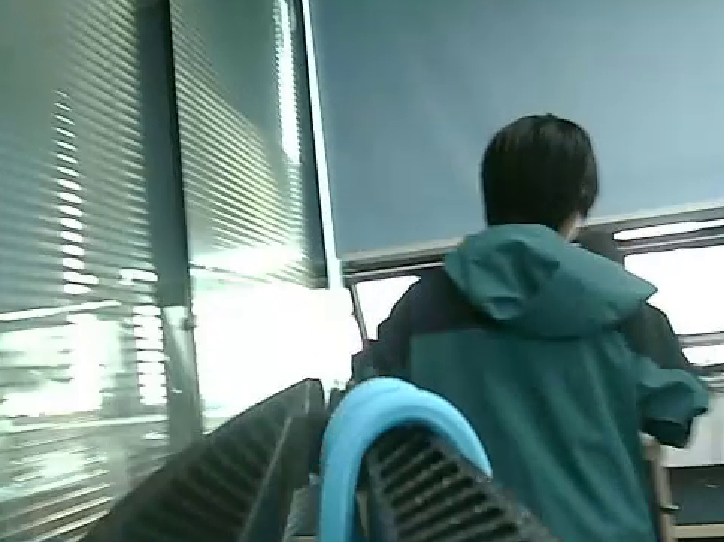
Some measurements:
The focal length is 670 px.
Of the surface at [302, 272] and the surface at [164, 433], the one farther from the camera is the surface at [302, 272].
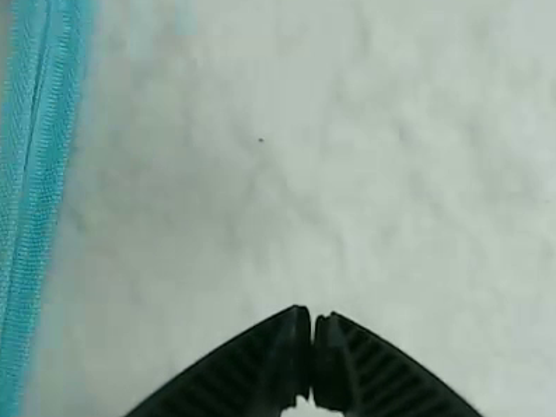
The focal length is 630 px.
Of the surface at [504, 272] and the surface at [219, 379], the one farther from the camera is the surface at [504, 272].
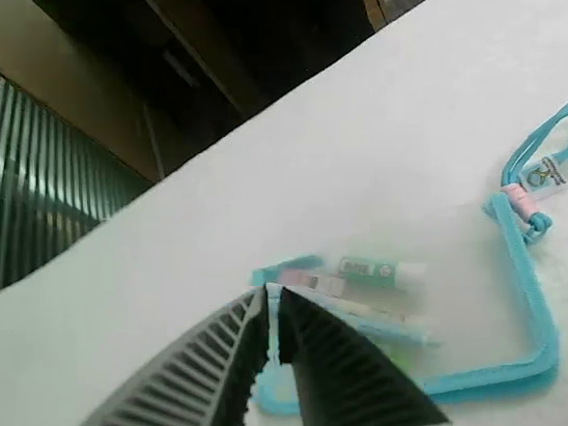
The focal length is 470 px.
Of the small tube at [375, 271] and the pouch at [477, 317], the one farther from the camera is the small tube.
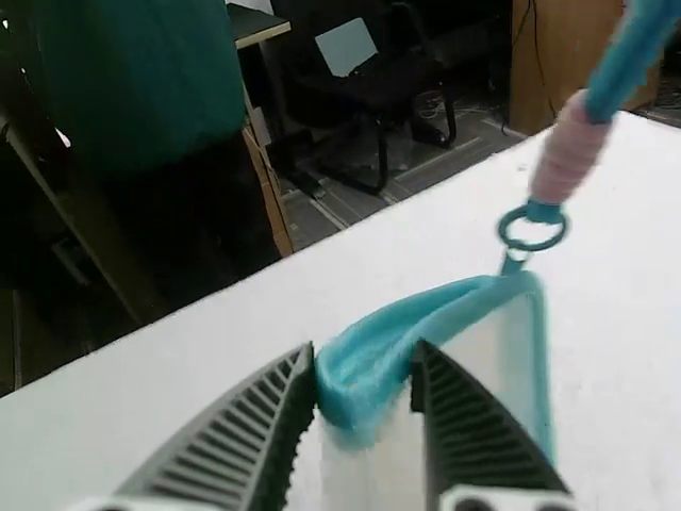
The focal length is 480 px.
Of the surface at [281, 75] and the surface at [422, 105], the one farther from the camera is the surface at [422, 105].
